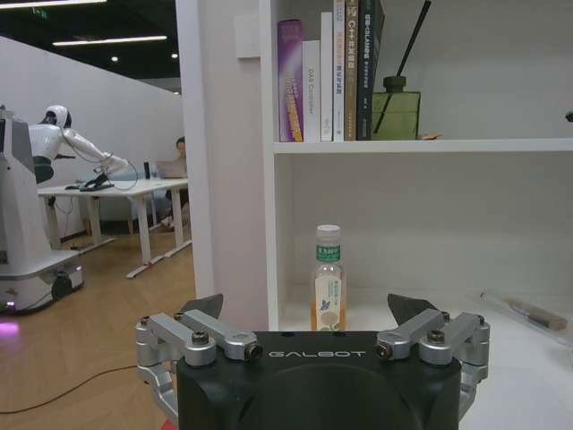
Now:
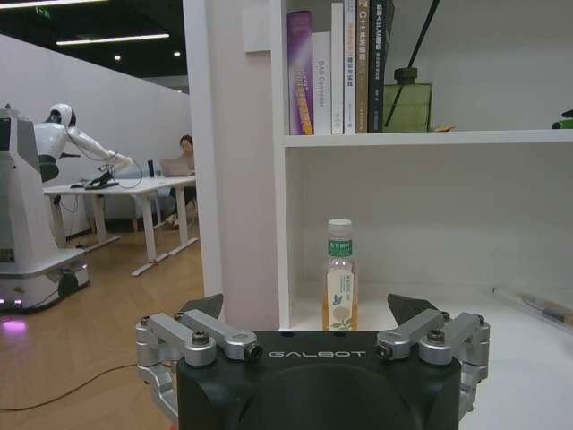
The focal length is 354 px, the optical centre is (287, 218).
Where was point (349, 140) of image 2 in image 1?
[338, 147]
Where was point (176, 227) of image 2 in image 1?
[172, 229]
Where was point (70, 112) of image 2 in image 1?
[65, 113]
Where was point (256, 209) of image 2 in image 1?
[248, 213]
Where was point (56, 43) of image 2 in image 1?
[53, 44]
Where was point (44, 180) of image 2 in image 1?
[38, 181]
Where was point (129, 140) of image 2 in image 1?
[125, 141]
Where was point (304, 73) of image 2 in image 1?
[294, 81]
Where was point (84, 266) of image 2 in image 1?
[78, 268]
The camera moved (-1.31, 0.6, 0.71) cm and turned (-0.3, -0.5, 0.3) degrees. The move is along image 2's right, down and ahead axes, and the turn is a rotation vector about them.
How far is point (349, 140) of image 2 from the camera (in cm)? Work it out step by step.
In image 1: (338, 147)
Lens distortion: small
Corrected for the turn = (338, 147) rotated by (0.3, 0.5, -0.3) degrees = (341, 145)
Disparity in x = 341 - 349 = -8 px, too small to triangulate
Estimated depth ≈ 56.2 cm
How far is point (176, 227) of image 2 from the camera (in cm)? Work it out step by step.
In image 1: (172, 229)
Lens distortion: small
Corrected for the turn = (172, 229) rotated by (0.3, 0.5, -0.3) degrees = (175, 228)
Disparity in x = 175 - 176 = -1 px, too small to triangulate
Estimated depth ≈ 448.7 cm
